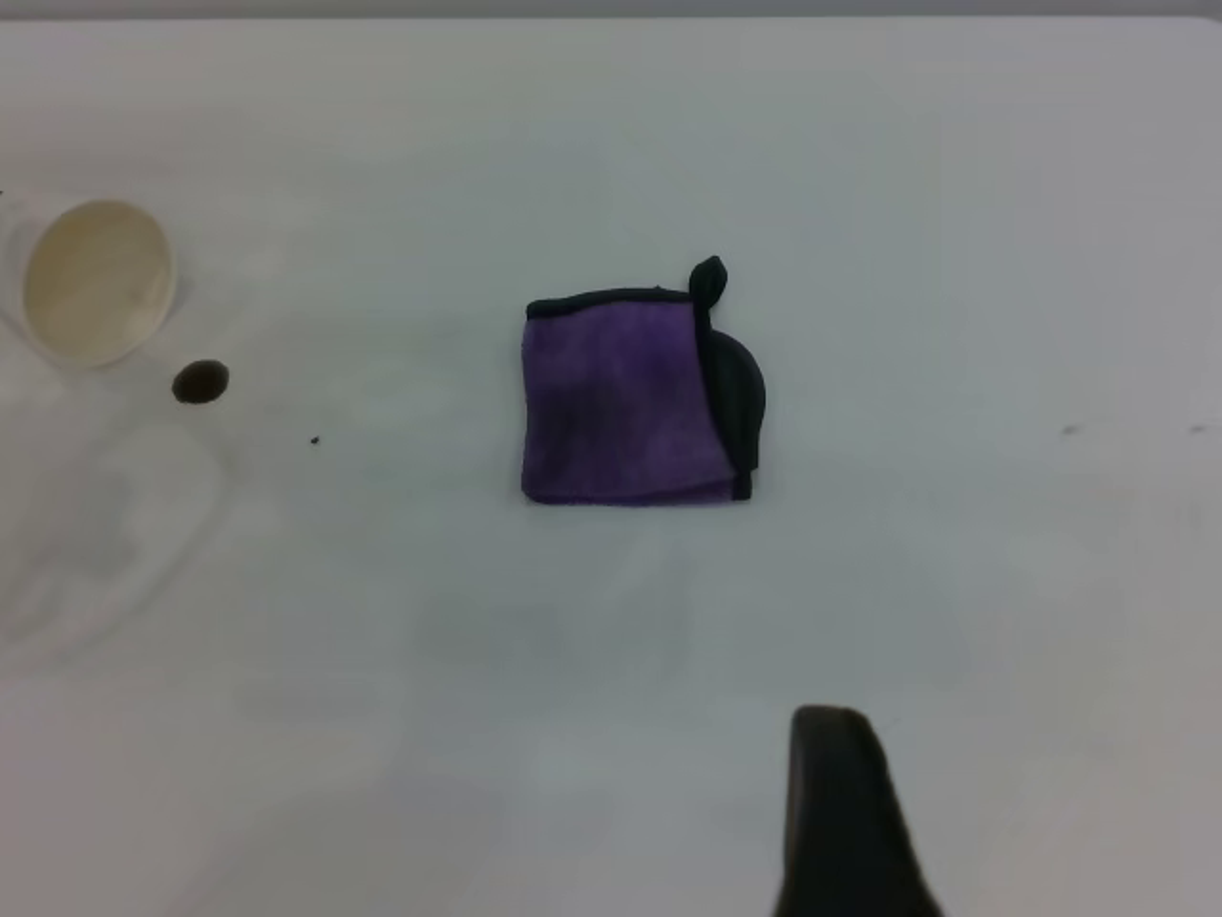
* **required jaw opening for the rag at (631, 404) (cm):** 12
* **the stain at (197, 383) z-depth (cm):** 61
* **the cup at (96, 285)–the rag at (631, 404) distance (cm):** 30
